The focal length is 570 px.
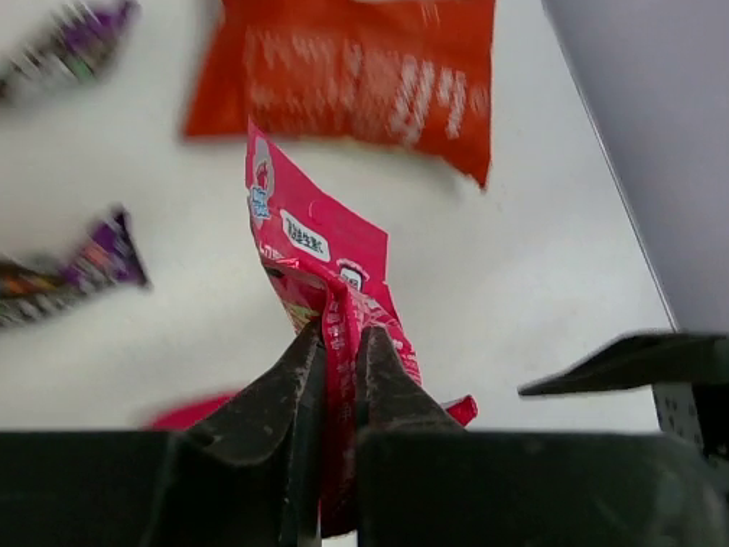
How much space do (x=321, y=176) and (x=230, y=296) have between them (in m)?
0.13

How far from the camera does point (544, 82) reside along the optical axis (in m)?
0.64

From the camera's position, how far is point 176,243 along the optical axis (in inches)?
16.28

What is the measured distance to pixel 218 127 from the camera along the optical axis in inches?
16.40

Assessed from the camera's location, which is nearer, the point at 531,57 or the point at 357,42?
the point at 357,42

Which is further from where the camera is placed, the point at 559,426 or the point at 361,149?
the point at 559,426

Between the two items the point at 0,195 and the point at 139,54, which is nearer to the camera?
the point at 0,195

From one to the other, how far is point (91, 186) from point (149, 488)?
0.40m

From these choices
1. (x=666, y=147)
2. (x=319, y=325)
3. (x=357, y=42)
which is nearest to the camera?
(x=319, y=325)

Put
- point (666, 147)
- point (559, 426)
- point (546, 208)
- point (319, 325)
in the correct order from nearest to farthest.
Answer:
point (319, 325)
point (559, 426)
point (546, 208)
point (666, 147)

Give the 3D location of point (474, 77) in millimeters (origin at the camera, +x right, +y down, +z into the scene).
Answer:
(90, -160, 460)

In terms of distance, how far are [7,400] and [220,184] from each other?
204 mm

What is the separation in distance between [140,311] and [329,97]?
0.675 feet

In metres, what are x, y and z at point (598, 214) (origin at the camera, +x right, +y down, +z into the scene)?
(0.267, -0.068, 0.643)

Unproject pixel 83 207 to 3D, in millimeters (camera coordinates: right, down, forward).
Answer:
(-193, -46, 387)

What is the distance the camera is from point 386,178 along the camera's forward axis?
51.2 centimetres

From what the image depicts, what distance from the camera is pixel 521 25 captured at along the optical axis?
2.096ft

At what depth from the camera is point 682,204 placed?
26.31 inches

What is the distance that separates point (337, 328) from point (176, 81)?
362 mm

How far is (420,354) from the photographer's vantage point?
1.627 ft

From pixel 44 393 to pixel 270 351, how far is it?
0.15 m

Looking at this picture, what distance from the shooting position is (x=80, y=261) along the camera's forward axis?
349mm

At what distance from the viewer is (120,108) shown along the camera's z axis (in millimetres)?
411
